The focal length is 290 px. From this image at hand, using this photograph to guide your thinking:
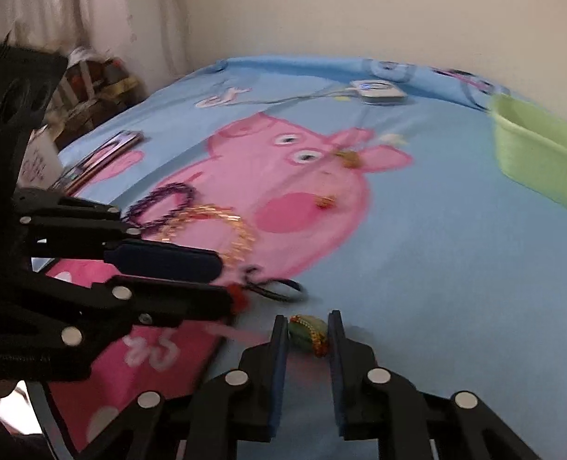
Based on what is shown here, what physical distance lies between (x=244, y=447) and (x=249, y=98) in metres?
0.441

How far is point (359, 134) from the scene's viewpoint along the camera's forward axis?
0.892 ft

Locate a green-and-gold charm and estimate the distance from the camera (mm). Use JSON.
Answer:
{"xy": [310, 334], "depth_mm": 118}

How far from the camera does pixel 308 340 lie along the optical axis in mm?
118

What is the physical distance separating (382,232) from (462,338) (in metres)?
0.080

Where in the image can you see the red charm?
[240,299]

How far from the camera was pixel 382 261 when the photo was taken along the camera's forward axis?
15.0 centimetres

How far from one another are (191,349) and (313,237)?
0.310 feet

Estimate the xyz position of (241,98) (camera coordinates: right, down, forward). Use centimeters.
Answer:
(-7.0, -21.3, 42.5)

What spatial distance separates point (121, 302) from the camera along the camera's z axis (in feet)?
0.278

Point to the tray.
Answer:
(561, 169)

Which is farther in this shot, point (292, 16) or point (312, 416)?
point (292, 16)

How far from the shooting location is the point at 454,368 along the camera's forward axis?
0.098 metres

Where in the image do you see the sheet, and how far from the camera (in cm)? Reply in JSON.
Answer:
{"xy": [444, 262], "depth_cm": 14.2}

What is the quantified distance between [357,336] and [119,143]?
397mm

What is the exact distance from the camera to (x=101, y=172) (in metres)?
0.312

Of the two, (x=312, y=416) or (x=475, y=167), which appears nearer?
(x=312, y=416)

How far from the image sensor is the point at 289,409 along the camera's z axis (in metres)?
0.100

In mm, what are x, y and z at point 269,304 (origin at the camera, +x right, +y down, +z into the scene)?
(-8, 38, 141)

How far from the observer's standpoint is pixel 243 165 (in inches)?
9.86

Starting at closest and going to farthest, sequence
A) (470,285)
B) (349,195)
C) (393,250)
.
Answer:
(470,285)
(393,250)
(349,195)
